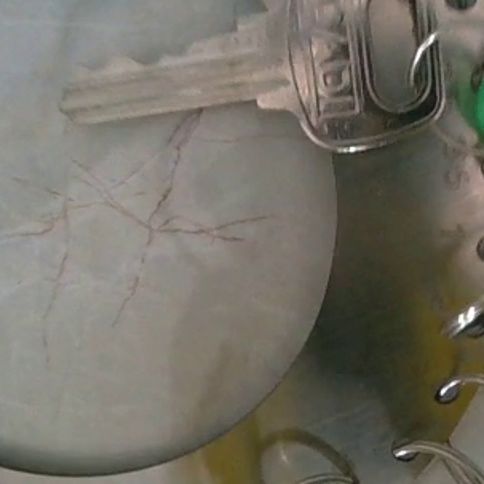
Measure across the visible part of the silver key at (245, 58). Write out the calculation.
True size ≈ 4.8 cm
Opposite edges: (79, 75), (419, 41)
Apparent size = √((419 - 79)² + (75 - 41)²) = 342 px
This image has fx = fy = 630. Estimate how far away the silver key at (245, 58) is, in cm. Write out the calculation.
Depth = focal length · true size / apparent size = 630 · 4.8 / 342 = 8.8 cm
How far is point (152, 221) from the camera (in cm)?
9.4
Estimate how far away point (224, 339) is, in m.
0.10
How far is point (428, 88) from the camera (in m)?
0.08
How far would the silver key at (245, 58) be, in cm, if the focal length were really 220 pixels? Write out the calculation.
Depth = focal length · true size / apparent size = 220 · 4.8 / 342 = 3.1 cm
